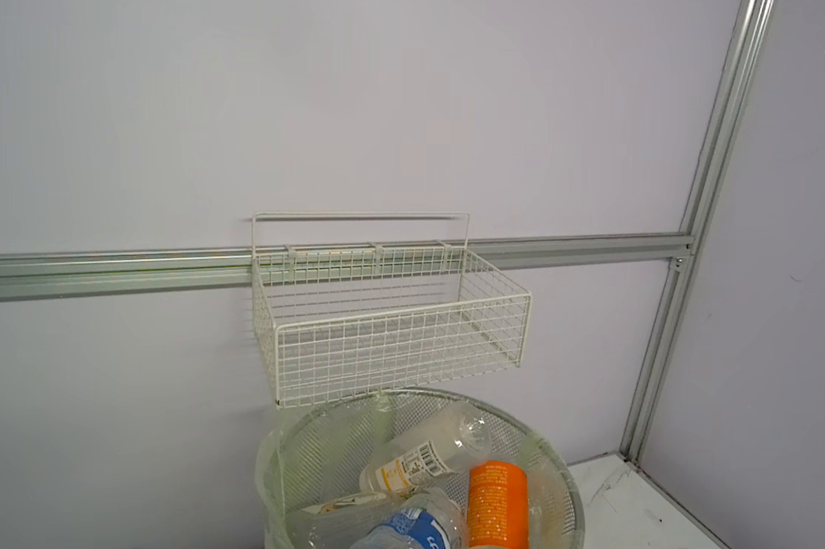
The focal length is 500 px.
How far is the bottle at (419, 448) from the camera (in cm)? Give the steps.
True size ~ 5.5 cm
Edge pixels: (408, 430), (438, 478)
Size in the image = sqrt((438 - 408)**2 + (478 - 430)**2) = 57 px
Distance from the camera = focal length * true size / size in the image = 500 * 5.5 / 57 = 48.2 cm
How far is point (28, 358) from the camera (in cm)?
50.2
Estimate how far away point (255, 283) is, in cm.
53.8
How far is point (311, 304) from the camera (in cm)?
59.9
